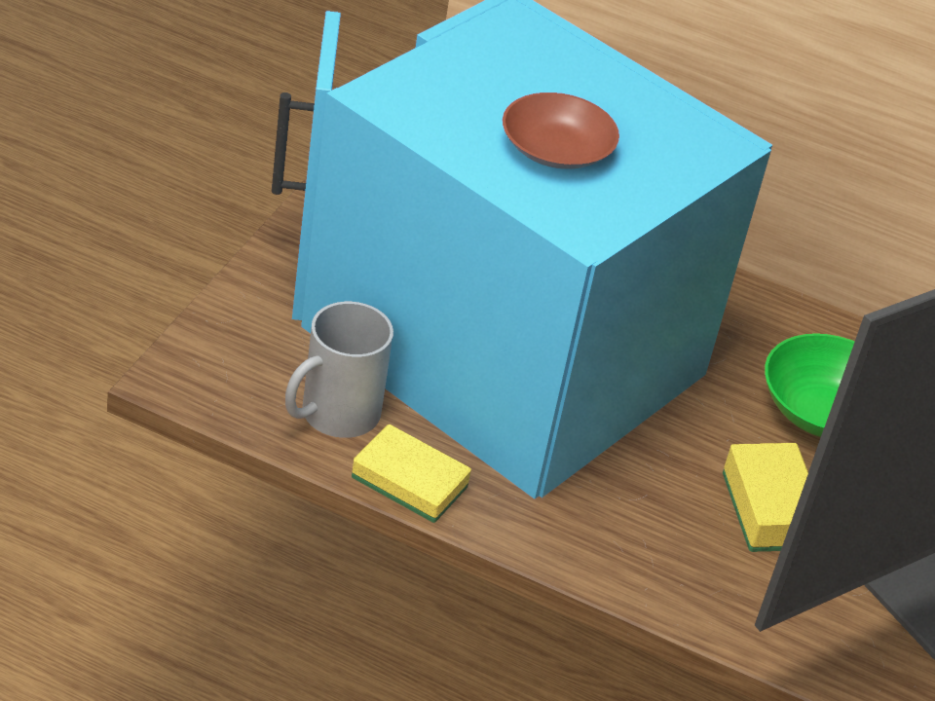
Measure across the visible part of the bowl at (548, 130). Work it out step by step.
Real size ≈ 10.3 cm
Endpoints: (504, 130), (617, 130)
Size in pixels = 617 - 504 = 113 px
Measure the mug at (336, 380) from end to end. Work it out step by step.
Real size ≈ 12.8 cm
Endpoints: (328, 434), (349, 301)
Size in pixels = √((349 - 328)² + (434 - 301)²) = 135 px
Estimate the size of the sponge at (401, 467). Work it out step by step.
Real size ≈ 9.8 cm
Endpoints: (365, 447), (456, 498)
Size in pixels = √((456 - 365)² + (498 - 447)²) = 104 px
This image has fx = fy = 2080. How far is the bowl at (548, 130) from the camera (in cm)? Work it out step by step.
Depth = focal length · real size / size in pixels = 2080 · 10.3 / 113 = 189.6 cm
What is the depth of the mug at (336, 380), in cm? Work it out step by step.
Depth = focal length · real size / size in pixels = 2080 · 12.8 / 135 = 197.2 cm
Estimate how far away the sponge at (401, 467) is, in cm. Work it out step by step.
Depth = focal length · real size / size in pixels = 2080 · 9.8 / 104 = 196.0 cm
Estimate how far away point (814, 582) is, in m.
1.77
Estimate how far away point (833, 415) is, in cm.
160.0
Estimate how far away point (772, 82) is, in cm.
239.7
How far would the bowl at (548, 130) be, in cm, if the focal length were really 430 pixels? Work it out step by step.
Depth = focal length · real size / size in pixels = 430 · 10.3 / 113 = 39.2 cm
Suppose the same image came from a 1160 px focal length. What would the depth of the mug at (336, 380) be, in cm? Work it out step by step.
Depth = focal length · real size / size in pixels = 1160 · 12.8 / 135 = 110.0 cm
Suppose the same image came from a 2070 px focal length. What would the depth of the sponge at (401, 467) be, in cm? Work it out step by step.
Depth = focal length · real size / size in pixels = 2070 · 9.8 / 104 = 195.1 cm
